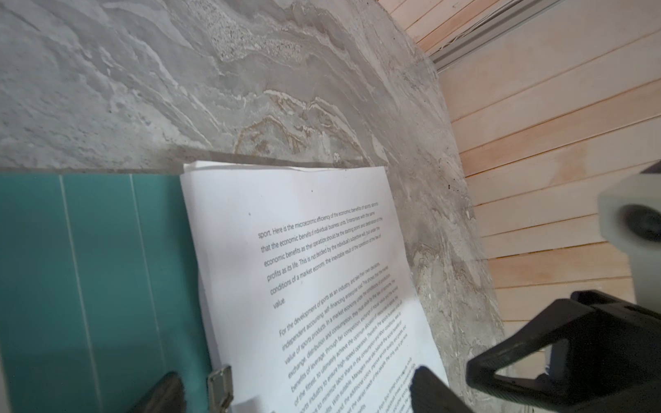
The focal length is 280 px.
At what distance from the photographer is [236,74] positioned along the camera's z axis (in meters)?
0.161

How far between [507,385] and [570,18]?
2.265 feet

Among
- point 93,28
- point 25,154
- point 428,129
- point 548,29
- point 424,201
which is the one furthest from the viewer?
point 548,29

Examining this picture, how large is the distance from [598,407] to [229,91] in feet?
0.734

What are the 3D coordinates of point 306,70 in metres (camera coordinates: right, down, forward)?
(-0.020, -0.099, 0.224)

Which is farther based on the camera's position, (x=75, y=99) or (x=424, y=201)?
(x=424, y=201)

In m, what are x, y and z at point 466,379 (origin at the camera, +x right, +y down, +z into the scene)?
(0.081, 0.098, 0.171)

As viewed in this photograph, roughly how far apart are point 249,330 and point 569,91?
2.426 feet

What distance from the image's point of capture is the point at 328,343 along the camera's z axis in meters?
0.162

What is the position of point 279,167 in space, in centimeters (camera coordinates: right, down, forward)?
(-3.0, -2.0, 15.7)

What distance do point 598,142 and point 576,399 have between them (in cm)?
57.7

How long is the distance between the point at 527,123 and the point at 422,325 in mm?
558

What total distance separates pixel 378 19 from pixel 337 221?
1.107 feet

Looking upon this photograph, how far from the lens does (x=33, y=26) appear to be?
8.7 cm

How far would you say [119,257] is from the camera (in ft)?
0.291

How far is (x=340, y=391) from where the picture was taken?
160 millimetres

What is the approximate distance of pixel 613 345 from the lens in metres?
0.172

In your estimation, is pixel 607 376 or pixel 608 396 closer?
pixel 608 396

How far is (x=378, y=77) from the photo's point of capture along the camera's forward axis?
352 millimetres

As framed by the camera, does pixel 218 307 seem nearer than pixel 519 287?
Yes

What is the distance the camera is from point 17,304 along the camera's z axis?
6.6 centimetres

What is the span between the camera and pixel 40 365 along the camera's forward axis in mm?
66

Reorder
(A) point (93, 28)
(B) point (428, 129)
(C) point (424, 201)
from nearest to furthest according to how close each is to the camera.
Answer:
(A) point (93, 28)
(C) point (424, 201)
(B) point (428, 129)
